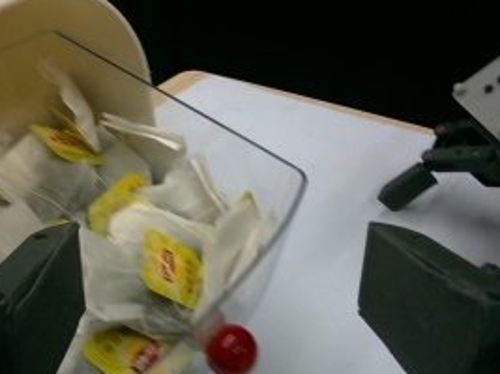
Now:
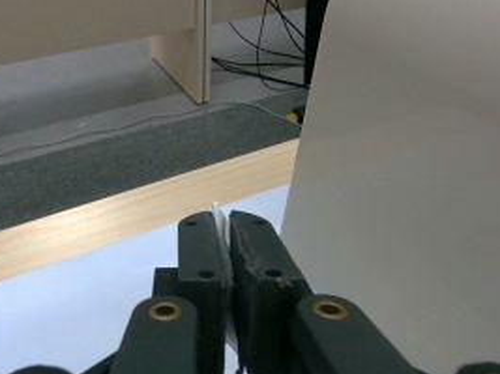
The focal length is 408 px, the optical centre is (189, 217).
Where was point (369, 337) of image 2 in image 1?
on the gripper
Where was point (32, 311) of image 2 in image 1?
out of view
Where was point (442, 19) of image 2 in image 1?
out of view
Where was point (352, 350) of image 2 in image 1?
on the gripper
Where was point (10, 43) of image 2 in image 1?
out of view
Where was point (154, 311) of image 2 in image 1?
on the gripper
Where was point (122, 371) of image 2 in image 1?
on the gripper
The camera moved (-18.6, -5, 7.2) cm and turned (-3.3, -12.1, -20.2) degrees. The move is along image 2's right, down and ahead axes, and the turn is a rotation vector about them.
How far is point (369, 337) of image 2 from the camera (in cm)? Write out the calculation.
Match in image 1: it moves with the camera, so can't triangulate
Estimated depth ≈ 6.3 cm
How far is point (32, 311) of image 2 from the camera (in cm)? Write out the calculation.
Match in image 1: out of view, so can't triangulate
Estimated depth ≈ 27.1 cm
